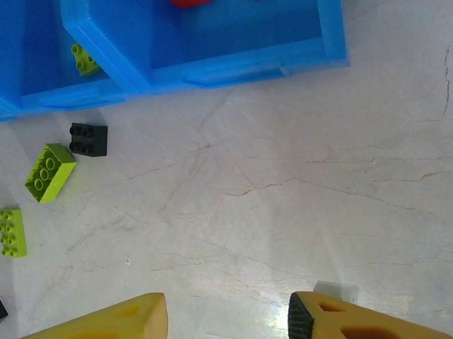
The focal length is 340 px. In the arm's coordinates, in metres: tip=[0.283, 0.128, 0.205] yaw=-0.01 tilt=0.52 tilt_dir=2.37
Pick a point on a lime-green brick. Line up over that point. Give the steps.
Lime-green brick: at (11, 229)
Going straight down, the gripper lands at: (320, 203)
Offset right in the image ≈ -0.373 m
Offset up in the image ≈ -0.052 m
Image right, in the arm's axes = (cos(yaw), sin(yaw)) = (cos(-0.01), sin(-0.01)) = (1.000, -0.010)
Image up, in the arm's axes = (-sin(yaw), cos(yaw)) = (0.010, 1.000)
Move = offset right · image right + offset up · image up = -0.373 · (1.000, -0.010) + (-0.052) · (0.010, 1.000) = (-0.374, -0.048) m
Target = tip + move = (0.283, 0.128) + (-0.374, -0.048) = (-0.091, 0.080) m
Distance to move = √((-0.374)² + (-0.048)²) = 0.377 m
Lined up before the move (within 0.02 m)? 0.377 ≥ 0.02, so no
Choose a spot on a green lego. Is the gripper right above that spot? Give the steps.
Green lego: at (53, 168)
Going straight down, the gripper lands at: (320, 203)
Offset right in the image ≈ -0.275 m
Offset up in the image ≈ 0.027 m
Image right, in the arm's axes = (cos(yaw), sin(yaw)) = (cos(-0.01), sin(-0.01)) = (1.000, -0.010)
Image up, in the arm's axes = (-sin(yaw), cos(yaw)) = (0.010, 1.000)
Move = offset right · image right + offset up · image up = -0.275 · (1.000, -0.010) + 0.027 · (0.010, 1.000) = (-0.275, 0.030) m
Target = tip + move = (0.283, 0.128) + (-0.275, 0.030) = (0.008, 0.158) m
Distance to move = √((-0.275)² + 0.030²) = 0.277 m
Lined up (within 0.02 m)? 0.277 ≥ 0.02, so no
